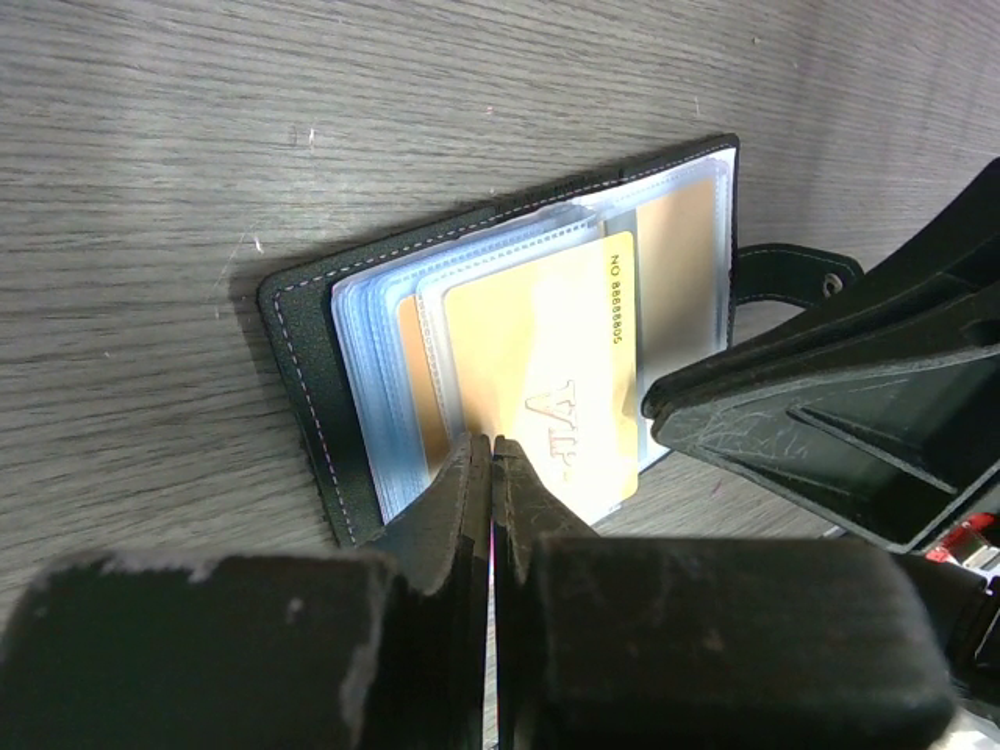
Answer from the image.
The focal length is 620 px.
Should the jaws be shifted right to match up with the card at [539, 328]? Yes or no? Yes.
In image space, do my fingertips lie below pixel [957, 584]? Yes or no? No.
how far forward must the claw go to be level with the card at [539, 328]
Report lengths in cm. Roughly 3 cm.
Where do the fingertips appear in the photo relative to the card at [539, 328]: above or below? Below.
